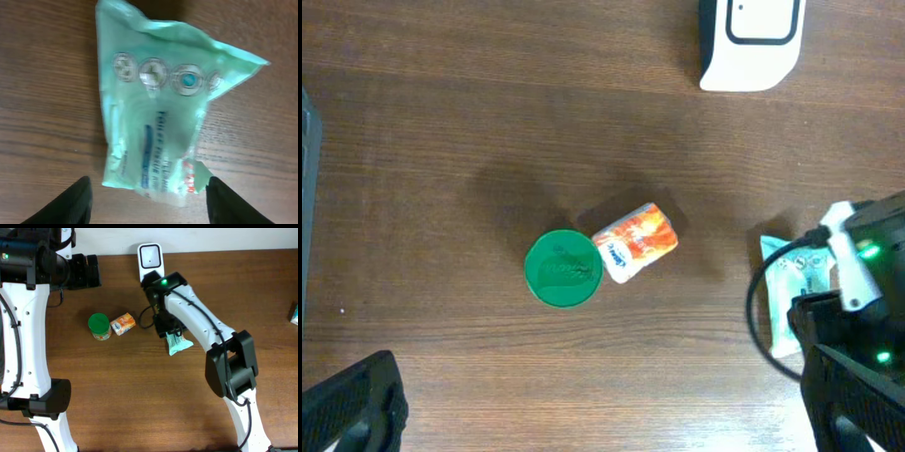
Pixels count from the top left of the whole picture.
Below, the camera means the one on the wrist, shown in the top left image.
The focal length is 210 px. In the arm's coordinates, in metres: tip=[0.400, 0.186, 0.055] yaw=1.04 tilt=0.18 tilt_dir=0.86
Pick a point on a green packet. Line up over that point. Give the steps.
Green packet: pixel (161, 113)
Where the gripper would land: (141, 167)
Offset right in the image ≈ 0.010 m
Offset up in the image ≈ 0.029 m
Image right, in the arm's axes = (cos(yaw), sin(yaw)) = (cos(1.04), sin(1.04)) = (0.506, 0.862)
Image up, in the arm's axes = (-sin(yaw), cos(yaw)) = (-0.862, 0.506)
Move = offset right × image right + offset up × image up = 0.010 × (0.506, 0.862) + 0.029 × (-0.862, 0.506) = (-0.020, 0.023) m
New position = tip + move = (0.400, 0.186) + (-0.020, 0.023) = (0.380, 0.209) m
Distance to move = √((-0.020)² + 0.023²) = 0.030 m
Lined up to begin with (within 0.02 m)? 0.030 ≥ 0.02, so no
